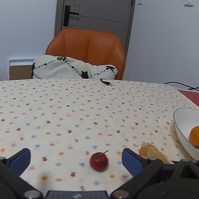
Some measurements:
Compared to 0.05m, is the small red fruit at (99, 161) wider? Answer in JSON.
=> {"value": false}
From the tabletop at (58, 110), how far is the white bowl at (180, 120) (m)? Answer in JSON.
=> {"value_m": 0.27}
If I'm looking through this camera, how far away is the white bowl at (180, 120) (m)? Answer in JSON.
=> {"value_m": 0.28}
